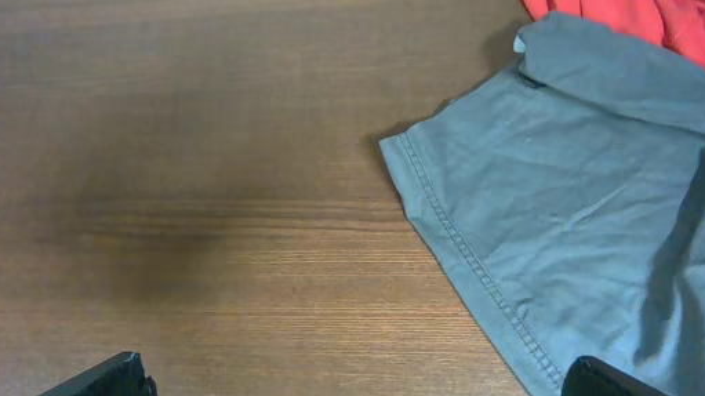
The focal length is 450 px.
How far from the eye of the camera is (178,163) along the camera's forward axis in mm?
437

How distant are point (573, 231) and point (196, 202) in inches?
13.01

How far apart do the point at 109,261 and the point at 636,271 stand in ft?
1.45

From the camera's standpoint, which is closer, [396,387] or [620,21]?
[396,387]

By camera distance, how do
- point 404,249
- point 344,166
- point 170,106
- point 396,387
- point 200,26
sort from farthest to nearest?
point 200,26 → point 170,106 → point 344,166 → point 404,249 → point 396,387

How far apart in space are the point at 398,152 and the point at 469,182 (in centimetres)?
7.0

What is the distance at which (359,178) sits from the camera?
41.0 cm

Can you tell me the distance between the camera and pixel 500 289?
352 millimetres

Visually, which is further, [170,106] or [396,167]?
[170,106]

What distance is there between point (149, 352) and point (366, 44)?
0.36 metres

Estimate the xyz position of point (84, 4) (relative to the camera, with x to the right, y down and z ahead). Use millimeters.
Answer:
(-327, -236, 552)

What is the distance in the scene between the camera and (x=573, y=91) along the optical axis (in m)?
0.38

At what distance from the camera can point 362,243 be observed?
383 mm

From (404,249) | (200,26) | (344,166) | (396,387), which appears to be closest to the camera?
(396,387)

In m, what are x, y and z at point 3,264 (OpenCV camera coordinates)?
(-0.322, 0.061, 0.409)

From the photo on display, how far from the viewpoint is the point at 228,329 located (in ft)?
1.19

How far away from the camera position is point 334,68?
470mm

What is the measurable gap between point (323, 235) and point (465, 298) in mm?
130

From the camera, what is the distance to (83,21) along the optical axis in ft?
1.77

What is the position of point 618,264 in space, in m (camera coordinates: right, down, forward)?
(0.210, 0.052, 0.348)

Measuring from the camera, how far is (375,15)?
0.50m

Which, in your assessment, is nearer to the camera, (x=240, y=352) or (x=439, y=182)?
(x=240, y=352)

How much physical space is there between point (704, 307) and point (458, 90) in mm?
267
